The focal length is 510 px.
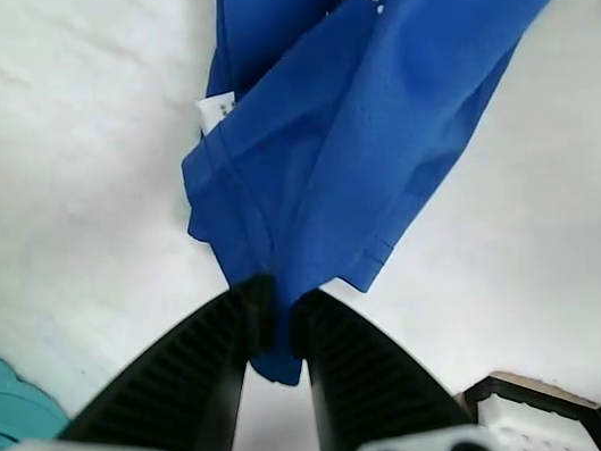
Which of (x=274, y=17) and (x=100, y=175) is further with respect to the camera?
(x=100, y=175)

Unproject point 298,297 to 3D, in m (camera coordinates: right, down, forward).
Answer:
(-0.001, 0.019, 0.134)

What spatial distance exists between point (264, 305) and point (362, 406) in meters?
0.044

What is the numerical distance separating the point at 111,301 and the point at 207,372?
0.469 feet

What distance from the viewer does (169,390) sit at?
0.092 metres

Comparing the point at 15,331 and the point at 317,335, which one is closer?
the point at 317,335

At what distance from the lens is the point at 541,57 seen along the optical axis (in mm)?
181

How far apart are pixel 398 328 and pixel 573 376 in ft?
0.279

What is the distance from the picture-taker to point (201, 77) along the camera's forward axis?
7.37 inches

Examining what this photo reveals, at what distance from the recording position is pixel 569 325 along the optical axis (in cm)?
22.4

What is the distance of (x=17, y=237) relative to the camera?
215 millimetres

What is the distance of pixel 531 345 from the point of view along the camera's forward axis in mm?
229

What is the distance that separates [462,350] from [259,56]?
0.506 feet

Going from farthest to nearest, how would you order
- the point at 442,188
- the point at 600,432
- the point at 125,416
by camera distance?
the point at 600,432 > the point at 442,188 > the point at 125,416

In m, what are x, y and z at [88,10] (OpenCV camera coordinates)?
(-0.074, -0.075, 0.179)

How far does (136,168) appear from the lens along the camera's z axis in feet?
0.662

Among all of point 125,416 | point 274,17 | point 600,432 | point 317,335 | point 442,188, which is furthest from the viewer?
point 600,432

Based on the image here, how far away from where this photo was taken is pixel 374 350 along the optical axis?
105 millimetres

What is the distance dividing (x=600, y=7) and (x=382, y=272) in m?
0.124

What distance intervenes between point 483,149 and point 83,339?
19.0cm

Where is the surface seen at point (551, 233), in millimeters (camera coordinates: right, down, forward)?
(102, 3, 207)

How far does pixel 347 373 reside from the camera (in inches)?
3.91
